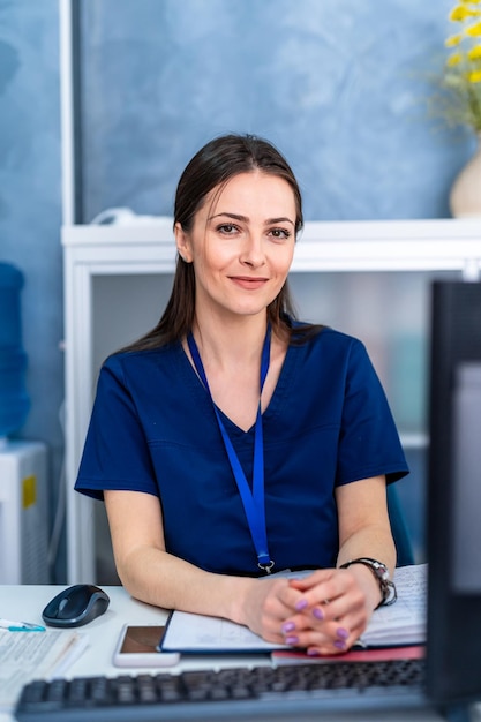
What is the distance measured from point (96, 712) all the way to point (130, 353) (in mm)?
853

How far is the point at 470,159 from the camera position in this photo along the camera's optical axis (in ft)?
7.27

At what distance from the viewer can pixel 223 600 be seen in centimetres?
109

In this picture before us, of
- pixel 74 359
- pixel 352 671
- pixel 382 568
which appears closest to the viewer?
pixel 352 671

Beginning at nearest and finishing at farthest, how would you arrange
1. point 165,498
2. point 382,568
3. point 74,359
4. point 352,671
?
point 352,671 → point 382,568 → point 165,498 → point 74,359

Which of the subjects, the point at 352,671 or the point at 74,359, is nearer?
the point at 352,671

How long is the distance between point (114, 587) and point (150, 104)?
1416 mm

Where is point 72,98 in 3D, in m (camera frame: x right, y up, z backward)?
(-0.43, 0.67, -2.10)

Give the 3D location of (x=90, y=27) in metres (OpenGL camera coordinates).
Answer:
(-0.41, 0.91, -2.24)

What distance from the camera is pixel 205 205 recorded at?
147 centimetres

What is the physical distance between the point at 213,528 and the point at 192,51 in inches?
55.8

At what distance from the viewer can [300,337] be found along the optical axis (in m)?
1.57

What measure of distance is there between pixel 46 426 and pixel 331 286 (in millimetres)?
892

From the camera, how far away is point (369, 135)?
2.25 m

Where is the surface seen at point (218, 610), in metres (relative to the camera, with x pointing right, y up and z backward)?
(-0.03, -0.33, -1.09)

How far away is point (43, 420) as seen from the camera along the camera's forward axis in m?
2.30

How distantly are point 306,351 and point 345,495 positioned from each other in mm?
280

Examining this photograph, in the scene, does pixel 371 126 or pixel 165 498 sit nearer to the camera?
pixel 165 498

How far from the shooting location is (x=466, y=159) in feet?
7.37

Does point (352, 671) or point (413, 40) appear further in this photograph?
point (413, 40)

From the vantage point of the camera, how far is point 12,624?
1082mm

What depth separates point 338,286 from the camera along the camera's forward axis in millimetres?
2049

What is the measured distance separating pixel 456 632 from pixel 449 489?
0.13m
